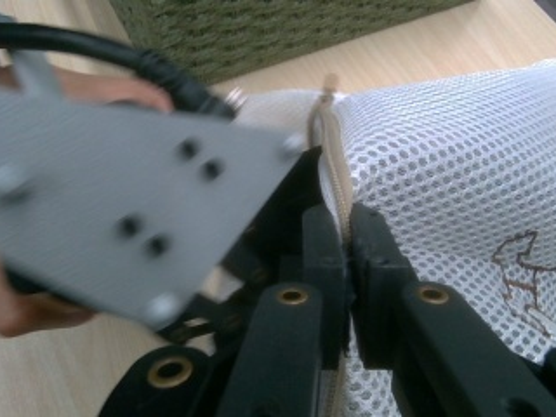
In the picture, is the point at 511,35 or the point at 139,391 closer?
the point at 139,391

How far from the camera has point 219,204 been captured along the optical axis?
0.247ft

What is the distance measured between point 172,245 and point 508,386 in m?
0.061

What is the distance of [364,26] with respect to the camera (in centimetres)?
34.9

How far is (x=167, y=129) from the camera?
0.071m

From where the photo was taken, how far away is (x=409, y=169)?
15.6 cm

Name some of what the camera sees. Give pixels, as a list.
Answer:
- beige zipper tape [329, 131]

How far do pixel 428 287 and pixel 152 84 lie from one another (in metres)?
0.082

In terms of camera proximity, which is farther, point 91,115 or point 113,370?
point 113,370

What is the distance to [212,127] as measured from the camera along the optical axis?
2.93 inches

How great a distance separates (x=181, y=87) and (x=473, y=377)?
0.087 meters

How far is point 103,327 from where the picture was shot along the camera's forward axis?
231 millimetres

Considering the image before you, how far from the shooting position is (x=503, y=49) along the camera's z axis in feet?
1.210

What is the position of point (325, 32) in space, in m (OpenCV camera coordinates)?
(0.043, -0.157, 0.332)

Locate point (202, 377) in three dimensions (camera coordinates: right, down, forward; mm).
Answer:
(-13, 30, 68)

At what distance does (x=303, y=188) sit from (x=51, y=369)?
0.186 meters

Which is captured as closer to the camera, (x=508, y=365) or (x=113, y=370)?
(x=508, y=365)

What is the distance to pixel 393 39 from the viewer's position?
0.361 metres
